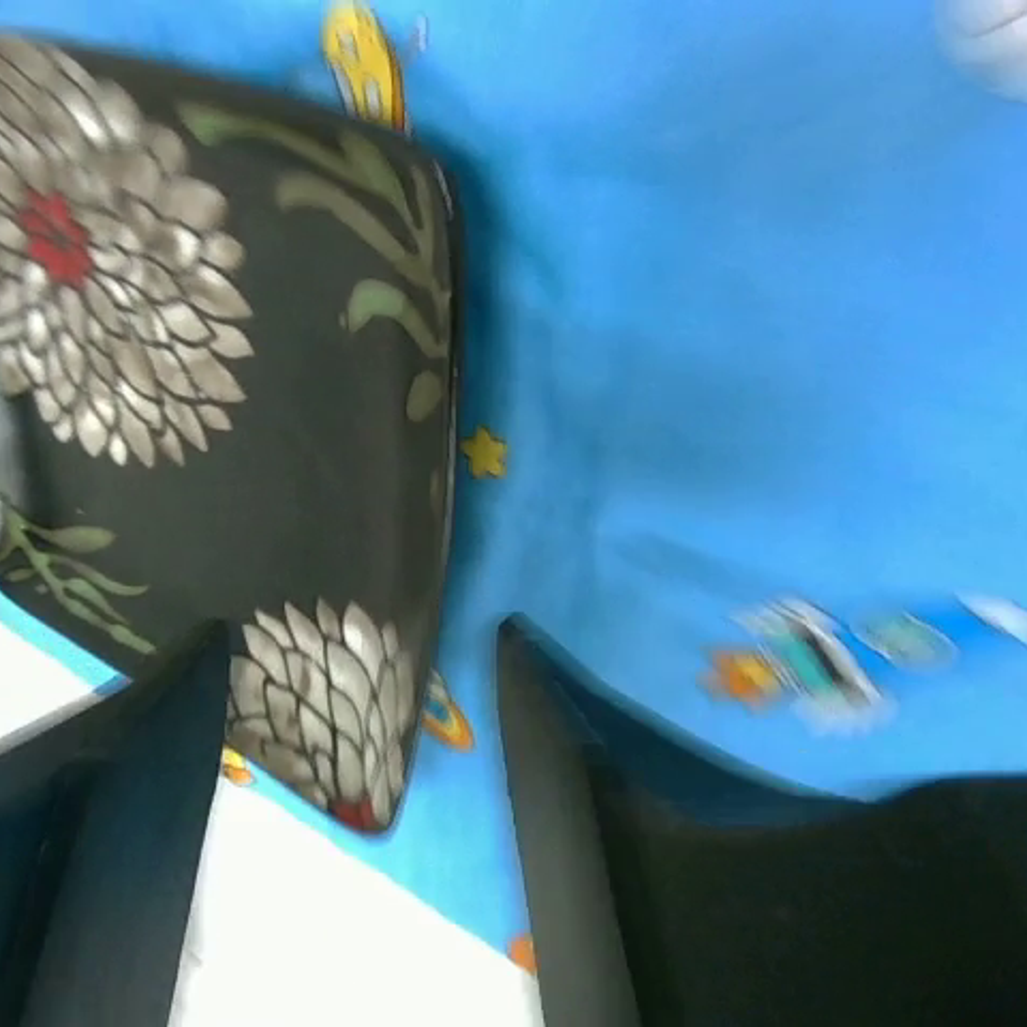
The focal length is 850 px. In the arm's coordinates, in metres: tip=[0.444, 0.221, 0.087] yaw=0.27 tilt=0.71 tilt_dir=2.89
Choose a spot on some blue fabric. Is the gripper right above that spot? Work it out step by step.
Blue fabric: pixel (769, 244)
Spot straight below the gripper: (515, 503)
Gap right in the picture ≈ 0.042 m
Gap up in the picture ≈ 0.061 m
Picture right, in the arm's axes = (cos(yaw), sin(yaw)) = (cos(0.27), sin(0.27)) = (0.964, 0.267)
Picture up, in the arm's axes = (-sin(yaw), cos(yaw)) = (-0.267, 0.964)
Move = gap right · picture right + gap up · picture up = 0.042 · (0.964, 0.267) + 0.061 · (-0.267, 0.964) = (0.024, 0.070) m
Target = tip + move = (0.444, 0.221) + (0.024, 0.070) = (0.468, 0.291) m
Distance to move = √(0.024² + 0.070²) = 0.074 m
Lined up (within 0.02 m)? 0.074 ≥ 0.02, so no
